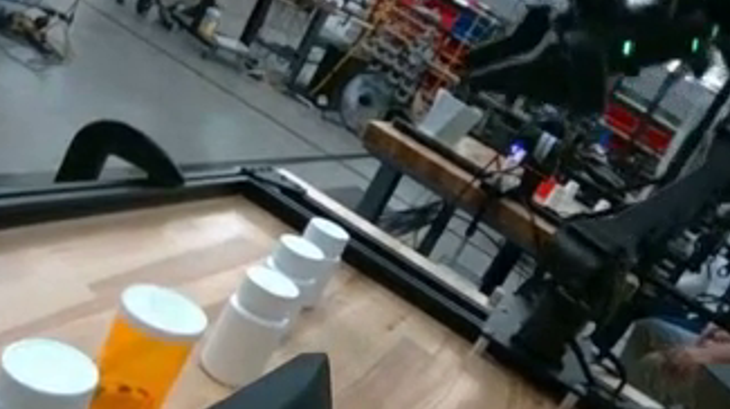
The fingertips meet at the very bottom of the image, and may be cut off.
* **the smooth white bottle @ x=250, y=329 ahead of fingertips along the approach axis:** 0.316m
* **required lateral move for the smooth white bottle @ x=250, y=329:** left
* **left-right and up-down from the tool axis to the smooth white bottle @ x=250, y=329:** left: 0.139m and down: 0.133m
